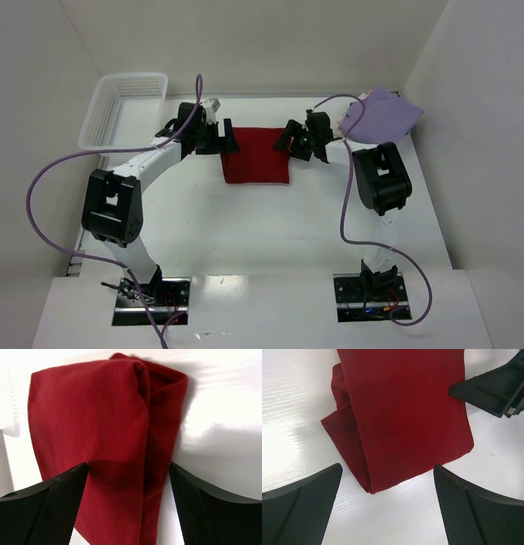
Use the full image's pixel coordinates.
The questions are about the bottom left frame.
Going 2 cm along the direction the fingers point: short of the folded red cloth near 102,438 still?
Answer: No.
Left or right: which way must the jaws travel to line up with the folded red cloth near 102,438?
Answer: Left.
